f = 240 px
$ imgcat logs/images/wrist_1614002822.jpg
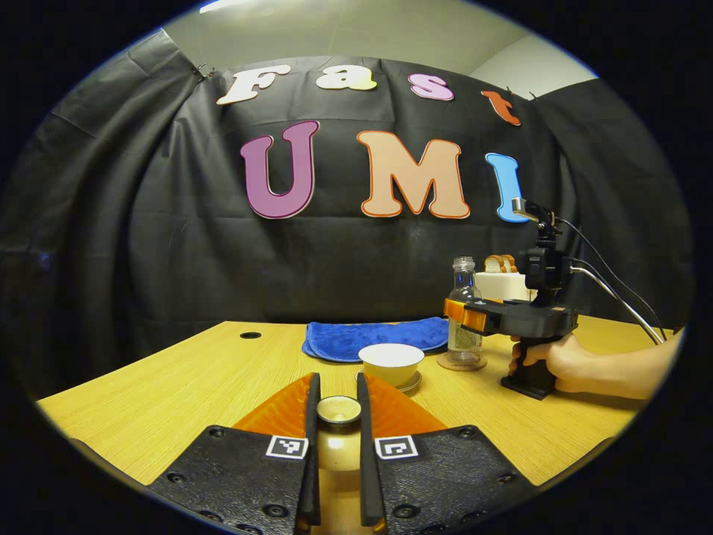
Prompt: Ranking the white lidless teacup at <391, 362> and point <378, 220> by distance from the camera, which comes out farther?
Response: point <378, 220>

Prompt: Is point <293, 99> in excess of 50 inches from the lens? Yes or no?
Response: no

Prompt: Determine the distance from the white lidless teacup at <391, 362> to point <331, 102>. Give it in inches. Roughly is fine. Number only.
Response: 36

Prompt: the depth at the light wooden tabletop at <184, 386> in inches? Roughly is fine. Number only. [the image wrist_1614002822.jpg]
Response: 9

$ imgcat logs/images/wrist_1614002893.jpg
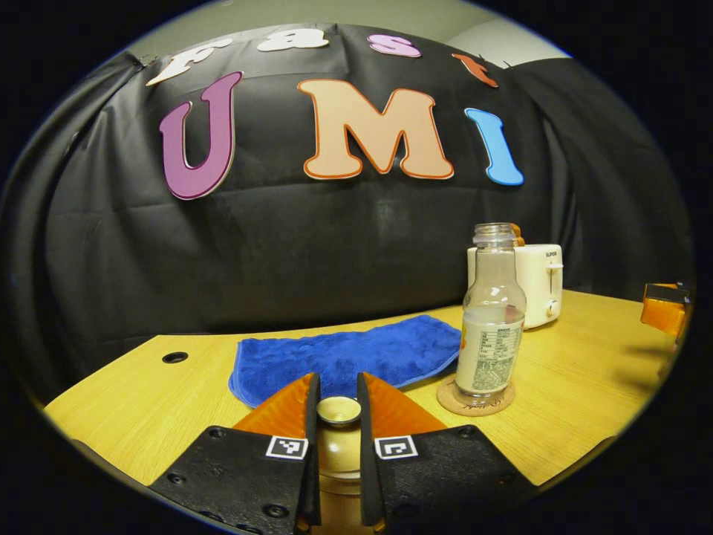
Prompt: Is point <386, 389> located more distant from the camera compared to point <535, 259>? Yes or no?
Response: no

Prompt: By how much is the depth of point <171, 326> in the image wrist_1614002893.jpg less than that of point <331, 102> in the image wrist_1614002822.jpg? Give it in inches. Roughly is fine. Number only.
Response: 9

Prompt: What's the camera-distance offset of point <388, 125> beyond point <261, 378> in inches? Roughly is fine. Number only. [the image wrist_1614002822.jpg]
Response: 14

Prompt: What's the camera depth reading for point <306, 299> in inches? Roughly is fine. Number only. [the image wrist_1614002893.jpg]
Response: 19

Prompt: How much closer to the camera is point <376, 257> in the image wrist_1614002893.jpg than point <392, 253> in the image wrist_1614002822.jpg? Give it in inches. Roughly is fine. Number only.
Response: 7

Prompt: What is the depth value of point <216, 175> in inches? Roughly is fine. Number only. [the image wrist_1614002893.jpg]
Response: 15

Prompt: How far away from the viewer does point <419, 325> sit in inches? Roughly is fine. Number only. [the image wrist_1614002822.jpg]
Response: 21

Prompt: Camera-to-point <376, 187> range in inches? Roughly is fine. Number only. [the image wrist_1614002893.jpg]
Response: 19

